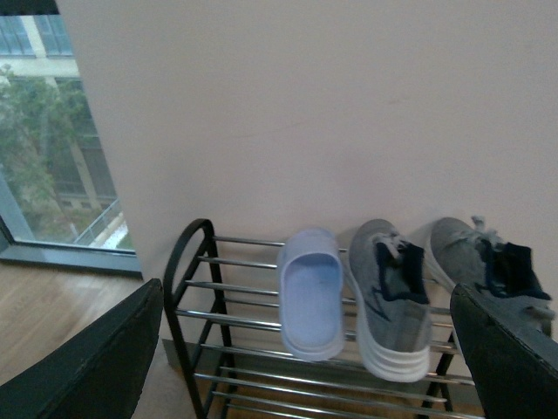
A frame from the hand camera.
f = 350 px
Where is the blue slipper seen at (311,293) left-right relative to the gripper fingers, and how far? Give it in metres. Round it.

right by 0.04 m

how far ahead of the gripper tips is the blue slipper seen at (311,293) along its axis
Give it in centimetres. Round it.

29 cm

